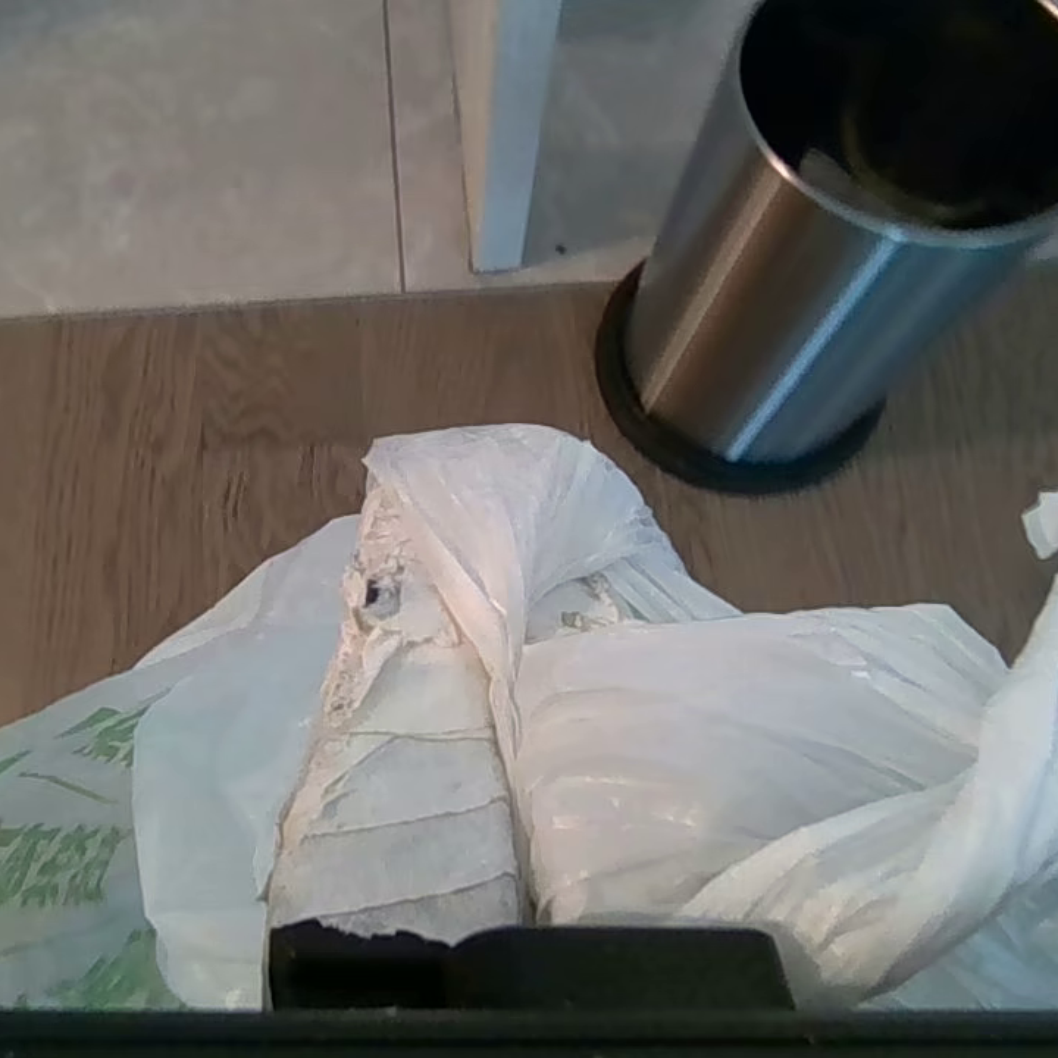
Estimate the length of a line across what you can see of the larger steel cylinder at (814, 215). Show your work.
Physical span ≈ 17.2 cm
Edge pixels: (691, 156), (983, 295)
Span in pixels = √((983 - 691)² + (295 - 156)²) = 323 px
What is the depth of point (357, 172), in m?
0.843
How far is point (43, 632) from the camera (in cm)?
70.8
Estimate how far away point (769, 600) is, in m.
0.705
